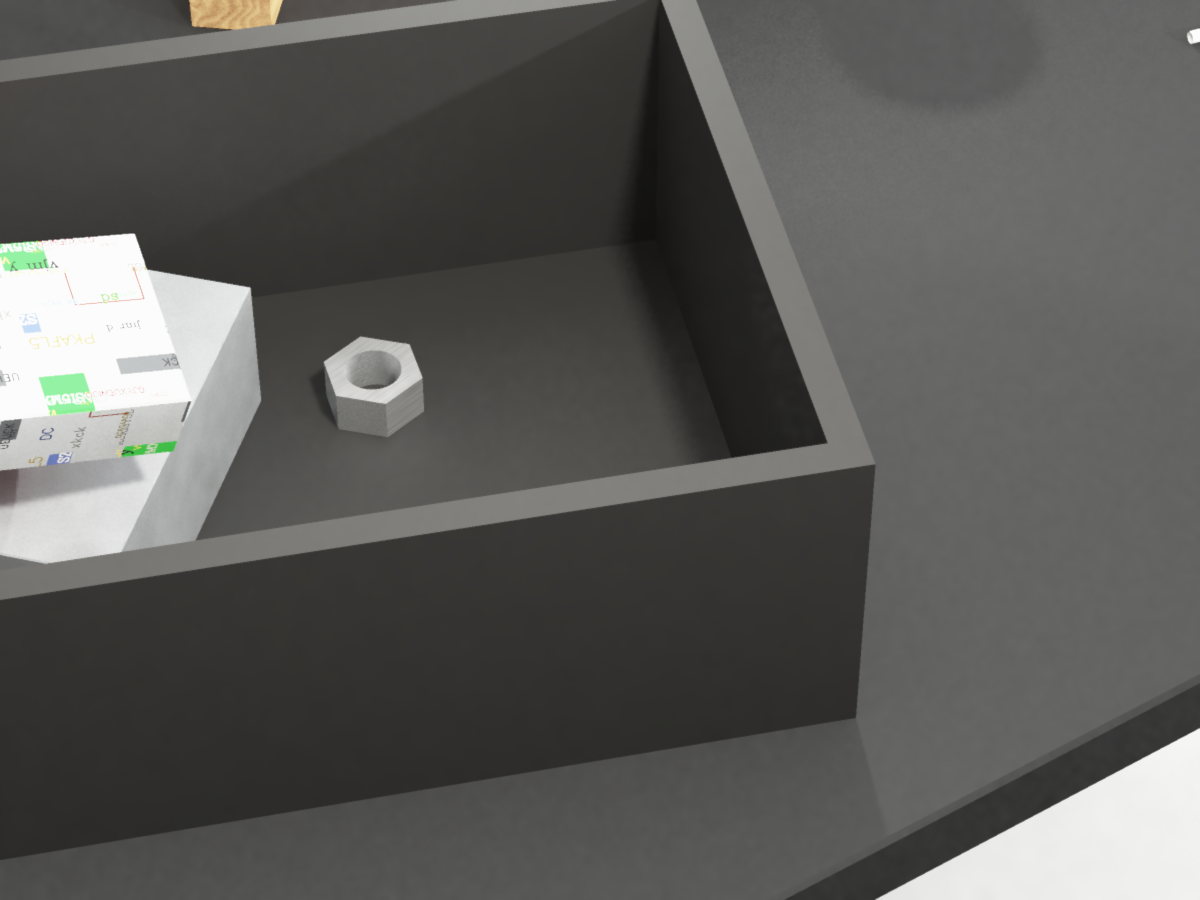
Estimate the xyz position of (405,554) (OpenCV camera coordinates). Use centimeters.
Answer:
(-6.0, 3.2, 107.3)

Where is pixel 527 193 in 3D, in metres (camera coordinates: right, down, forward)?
(-0.027, -0.096, 1.313)

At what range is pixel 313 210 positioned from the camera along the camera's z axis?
129.6cm

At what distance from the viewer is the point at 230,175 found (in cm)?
127.6

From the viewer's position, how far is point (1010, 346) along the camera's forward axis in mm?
1304

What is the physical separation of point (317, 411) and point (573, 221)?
129 mm

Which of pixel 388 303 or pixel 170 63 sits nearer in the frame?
pixel 170 63

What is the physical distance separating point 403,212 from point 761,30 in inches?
8.30

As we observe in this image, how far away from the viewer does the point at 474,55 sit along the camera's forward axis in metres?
1.26

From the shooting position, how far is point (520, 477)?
125.1cm

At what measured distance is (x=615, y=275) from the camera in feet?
4.36

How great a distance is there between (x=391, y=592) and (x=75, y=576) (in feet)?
0.32

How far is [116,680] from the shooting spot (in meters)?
1.08

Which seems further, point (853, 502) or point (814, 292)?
point (814, 292)

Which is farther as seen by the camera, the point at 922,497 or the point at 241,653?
the point at 922,497

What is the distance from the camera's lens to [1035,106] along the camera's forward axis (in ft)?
4.61

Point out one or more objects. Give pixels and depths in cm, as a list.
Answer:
- nut [370, 370]: 128.0 cm

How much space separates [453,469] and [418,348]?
65 millimetres
